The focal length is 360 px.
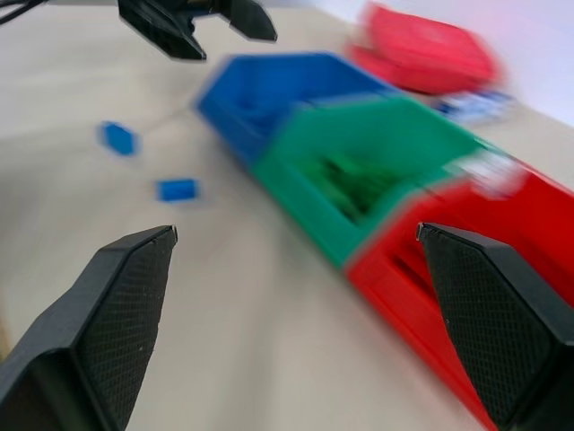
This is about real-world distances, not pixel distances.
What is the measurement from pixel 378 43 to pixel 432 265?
0.561 meters

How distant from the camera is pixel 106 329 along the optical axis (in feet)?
0.201

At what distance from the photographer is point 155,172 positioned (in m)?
0.323

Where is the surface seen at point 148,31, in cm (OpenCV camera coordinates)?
(-9.4, -12.7, 24.6)

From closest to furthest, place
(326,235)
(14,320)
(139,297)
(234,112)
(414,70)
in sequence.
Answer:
(139,297) < (14,320) < (326,235) < (234,112) < (414,70)

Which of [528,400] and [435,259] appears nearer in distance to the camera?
[528,400]

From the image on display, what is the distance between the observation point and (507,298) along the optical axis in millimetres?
65

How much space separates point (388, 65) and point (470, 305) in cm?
55.9

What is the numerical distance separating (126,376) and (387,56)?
59.4 centimetres

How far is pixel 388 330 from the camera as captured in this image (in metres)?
0.236

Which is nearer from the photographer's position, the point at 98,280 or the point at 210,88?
the point at 98,280

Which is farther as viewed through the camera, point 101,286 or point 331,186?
point 331,186

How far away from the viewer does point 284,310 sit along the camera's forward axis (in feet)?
0.778

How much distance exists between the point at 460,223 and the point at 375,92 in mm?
167

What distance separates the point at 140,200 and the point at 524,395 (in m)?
0.285

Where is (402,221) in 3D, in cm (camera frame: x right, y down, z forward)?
(7.6, 0.5, 22.6)

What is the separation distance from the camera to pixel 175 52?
25.6 cm

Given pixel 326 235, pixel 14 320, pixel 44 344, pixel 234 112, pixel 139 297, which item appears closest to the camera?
pixel 44 344

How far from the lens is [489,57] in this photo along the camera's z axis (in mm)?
611

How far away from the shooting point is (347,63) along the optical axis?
0.392m

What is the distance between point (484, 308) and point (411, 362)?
0.172m

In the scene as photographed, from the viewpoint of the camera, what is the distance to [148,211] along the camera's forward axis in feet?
0.939

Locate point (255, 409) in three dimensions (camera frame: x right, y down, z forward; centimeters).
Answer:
(-1.5, 10.4, 18.7)
